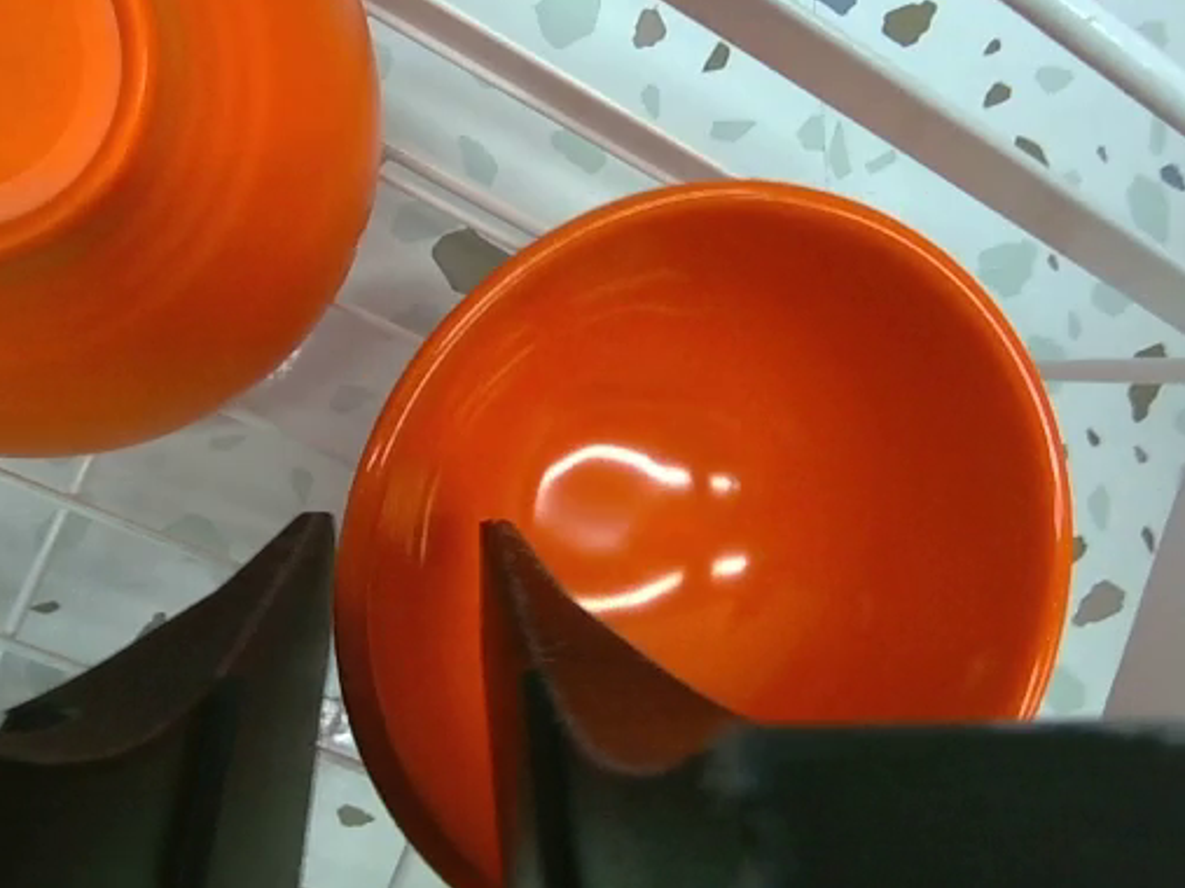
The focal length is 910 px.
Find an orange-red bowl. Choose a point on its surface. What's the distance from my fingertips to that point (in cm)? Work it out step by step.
Where the fingertips would meet: pixel (406, 536), depth: about 14.8 cm
Orange-red bowl: pixel (765, 431), depth: about 16.7 cm
Ahead = object depth - fingertip depth = 16.7 - 14.8 = 1.9 cm
Right of the fingertips: about 6.5 cm
Down from the fingertips: about -1.6 cm
Distance = sqrt(ahead^2 + right^2 + down^2) = sqrt(1.9^2 + 6.5^2 + (-1.6)^2) = 7.0 cm
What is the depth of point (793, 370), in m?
0.160
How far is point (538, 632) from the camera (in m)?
0.094
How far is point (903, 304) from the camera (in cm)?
13.9
